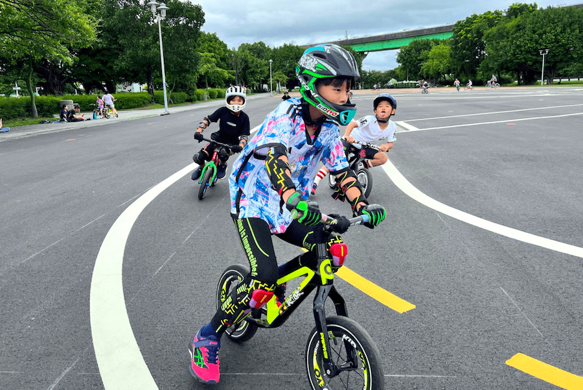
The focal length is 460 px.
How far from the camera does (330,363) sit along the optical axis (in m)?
2.62

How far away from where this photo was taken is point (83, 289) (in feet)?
14.4

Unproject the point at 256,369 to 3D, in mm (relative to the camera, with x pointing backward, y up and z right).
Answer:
(-3096, -1164, -231)

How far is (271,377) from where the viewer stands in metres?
3.00

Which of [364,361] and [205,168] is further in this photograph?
[205,168]

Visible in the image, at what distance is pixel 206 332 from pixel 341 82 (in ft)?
5.90

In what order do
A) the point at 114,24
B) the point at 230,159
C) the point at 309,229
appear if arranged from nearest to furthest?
the point at 309,229, the point at 230,159, the point at 114,24

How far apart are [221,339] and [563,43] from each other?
81.1 m

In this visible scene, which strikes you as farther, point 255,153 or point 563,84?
point 563,84

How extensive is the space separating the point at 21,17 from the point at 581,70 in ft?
265

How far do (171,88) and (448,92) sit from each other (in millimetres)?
35355

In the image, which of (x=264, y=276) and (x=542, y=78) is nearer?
(x=264, y=276)

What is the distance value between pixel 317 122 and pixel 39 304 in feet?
10.00

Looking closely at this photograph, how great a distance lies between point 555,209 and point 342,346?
216 inches

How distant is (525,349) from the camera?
129 inches

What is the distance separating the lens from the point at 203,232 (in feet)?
19.8

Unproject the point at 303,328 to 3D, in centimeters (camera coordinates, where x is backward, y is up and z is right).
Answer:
(-364, -104, 9)

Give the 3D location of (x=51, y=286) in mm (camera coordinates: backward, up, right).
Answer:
(-4457, -878, -2308)

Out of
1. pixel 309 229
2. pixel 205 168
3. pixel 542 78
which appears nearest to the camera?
pixel 309 229

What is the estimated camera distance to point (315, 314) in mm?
2592

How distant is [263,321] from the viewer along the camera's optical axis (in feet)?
10.1

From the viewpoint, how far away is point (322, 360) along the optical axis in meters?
2.65

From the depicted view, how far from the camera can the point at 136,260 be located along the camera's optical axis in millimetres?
5078
